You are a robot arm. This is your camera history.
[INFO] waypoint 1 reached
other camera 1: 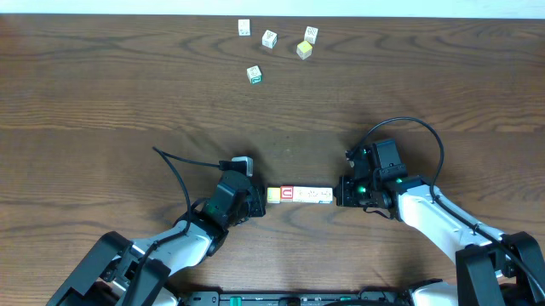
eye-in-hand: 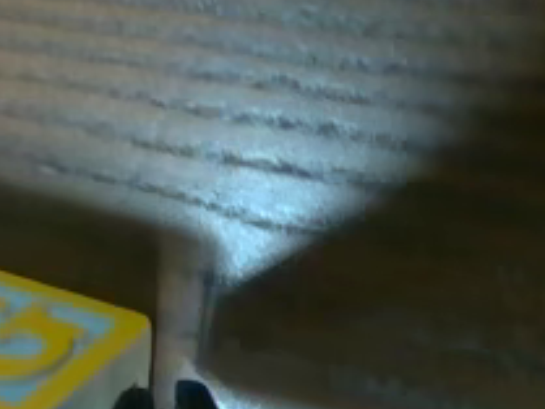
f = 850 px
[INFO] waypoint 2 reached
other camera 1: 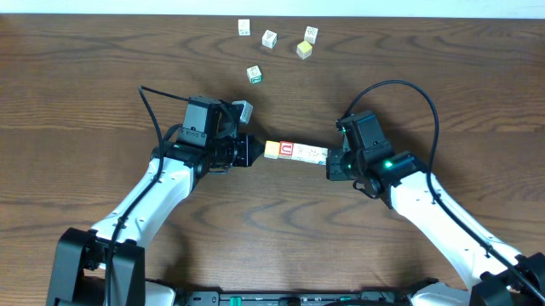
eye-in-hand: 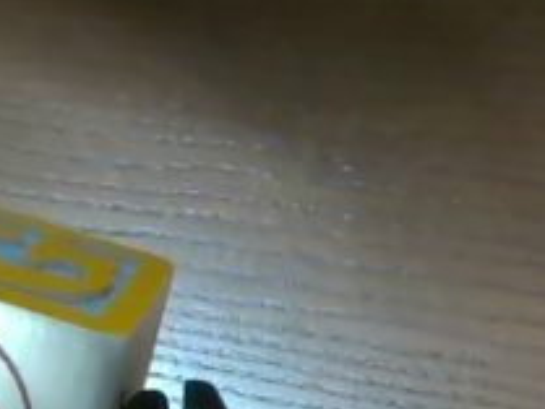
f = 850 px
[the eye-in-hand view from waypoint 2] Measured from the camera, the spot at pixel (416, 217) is 17.9 cm away.
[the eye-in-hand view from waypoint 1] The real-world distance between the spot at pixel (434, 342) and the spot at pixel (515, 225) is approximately 1.6 cm.
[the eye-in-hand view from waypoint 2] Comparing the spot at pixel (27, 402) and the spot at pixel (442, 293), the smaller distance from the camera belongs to the spot at pixel (27, 402).
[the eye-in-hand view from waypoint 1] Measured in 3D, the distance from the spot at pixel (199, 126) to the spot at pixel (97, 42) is 1.6 cm.
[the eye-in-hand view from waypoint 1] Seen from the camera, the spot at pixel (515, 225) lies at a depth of 9.0 cm.
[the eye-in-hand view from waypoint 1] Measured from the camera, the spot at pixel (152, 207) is 10.3 cm away.
